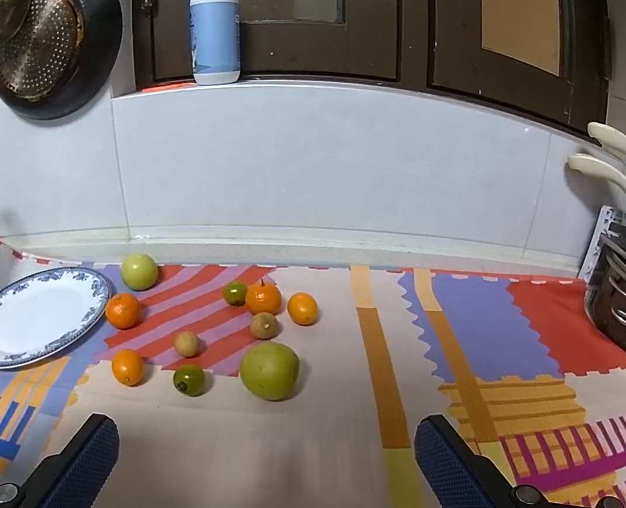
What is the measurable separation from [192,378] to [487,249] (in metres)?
0.429

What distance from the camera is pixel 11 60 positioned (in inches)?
11.42

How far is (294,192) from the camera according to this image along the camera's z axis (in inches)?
17.67

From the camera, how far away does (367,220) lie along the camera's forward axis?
1.532ft

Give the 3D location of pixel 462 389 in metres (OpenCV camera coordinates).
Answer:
(0.147, 0.124, 0.308)

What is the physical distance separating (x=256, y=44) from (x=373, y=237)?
304mm

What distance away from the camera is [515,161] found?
1.398ft

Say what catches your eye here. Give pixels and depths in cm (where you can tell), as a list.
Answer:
- large green pear-like fruit (269, 371): 26.8 cm
- green apple (139, 272): 40.9 cm
- rack (600, 233)

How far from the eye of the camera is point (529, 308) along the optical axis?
1.450 ft

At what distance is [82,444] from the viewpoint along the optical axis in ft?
0.228

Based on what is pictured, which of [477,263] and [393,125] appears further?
[477,263]

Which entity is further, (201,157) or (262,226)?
(262,226)

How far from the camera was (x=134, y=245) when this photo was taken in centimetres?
45.5

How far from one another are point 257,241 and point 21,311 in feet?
1.109

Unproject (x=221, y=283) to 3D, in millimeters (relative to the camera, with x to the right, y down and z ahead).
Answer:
(-117, 37, 447)

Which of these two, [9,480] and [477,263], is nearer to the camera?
[9,480]

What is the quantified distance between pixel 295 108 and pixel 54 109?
1.019ft

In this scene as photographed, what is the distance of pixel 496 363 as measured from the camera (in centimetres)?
34.3
